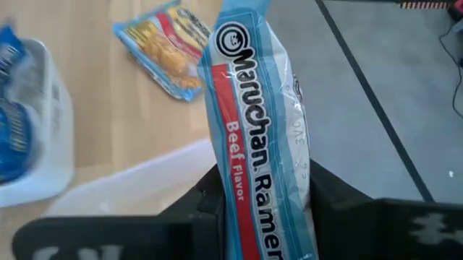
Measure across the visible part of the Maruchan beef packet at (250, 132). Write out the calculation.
Real span ≈ 2.9 cm
Endpoints: (212, 138), (305, 125)
Span in the image = √((305 − 212)² + (138 − 125)²) = 94 px
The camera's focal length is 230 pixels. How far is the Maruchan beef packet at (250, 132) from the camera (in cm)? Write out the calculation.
Depth = focal length × real span ÷ span in the image = 230 × 2.9 ÷ 94 = 7.1 cm
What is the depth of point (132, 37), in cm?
31.2
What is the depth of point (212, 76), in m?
0.074
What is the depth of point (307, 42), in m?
1.397
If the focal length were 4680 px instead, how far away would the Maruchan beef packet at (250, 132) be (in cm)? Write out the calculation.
Depth = focal length × real span ÷ span in the image = 4680 × 2.9 ÷ 94 = 144.4 cm
